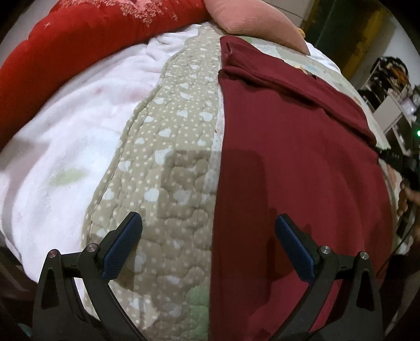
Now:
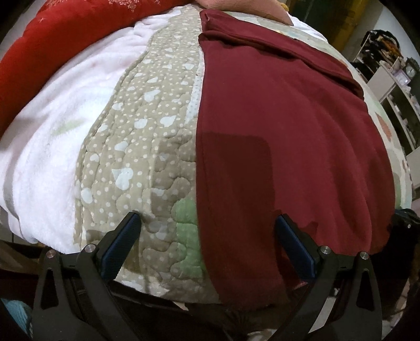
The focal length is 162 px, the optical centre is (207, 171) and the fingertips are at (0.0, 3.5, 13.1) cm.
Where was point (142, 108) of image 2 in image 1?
[153, 171]
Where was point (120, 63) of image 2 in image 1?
[128, 94]
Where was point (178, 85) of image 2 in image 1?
[194, 146]
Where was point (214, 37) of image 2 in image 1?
[236, 75]
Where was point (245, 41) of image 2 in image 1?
[268, 83]
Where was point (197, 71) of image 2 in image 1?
[216, 125]
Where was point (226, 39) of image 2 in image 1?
[248, 79]
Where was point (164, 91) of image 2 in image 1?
[178, 152]
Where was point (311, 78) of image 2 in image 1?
[331, 132]
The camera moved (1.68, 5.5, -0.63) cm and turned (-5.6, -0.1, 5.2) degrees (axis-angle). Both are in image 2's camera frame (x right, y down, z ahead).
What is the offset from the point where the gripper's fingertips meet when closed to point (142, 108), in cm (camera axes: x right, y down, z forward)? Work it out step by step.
In image 1: (153, 171)
Lens distortion: too large to triangulate
Depth by eye: about 14.1 cm
Right of the camera: about -6.4 cm
Down from the camera: about -6.2 cm
From the fingertips = (right, down, depth) - fingertips = (-6.4, -6.2, 14.1) - (0.0, 3.5, 13.1) = (-6.4, -9.7, 1.0) cm
Between the fingers? no
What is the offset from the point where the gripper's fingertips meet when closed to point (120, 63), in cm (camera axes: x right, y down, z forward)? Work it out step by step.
In image 1: (128, 94)
Lens distortion: too large to triangulate
Depth by eye: about 17.7 cm
Right of the camera: about -13.2 cm
Down from the camera: about -16.4 cm
From the fingertips = (right, down, depth) - fingertips = (-13.2, -16.4, 17.7) - (0.0, 3.5, 13.1) = (-13.2, -19.9, 4.6) cm
Between the fingers? no
